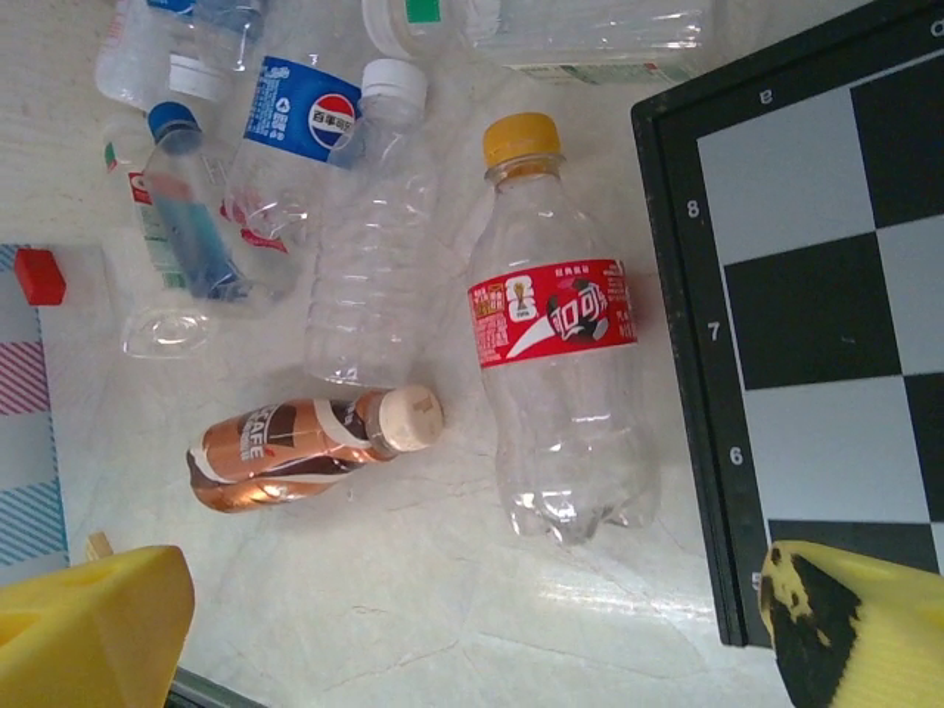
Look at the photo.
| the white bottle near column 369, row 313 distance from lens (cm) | 27.4 |
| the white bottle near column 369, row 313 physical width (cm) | 5.1 |
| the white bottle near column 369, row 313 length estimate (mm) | 154 |
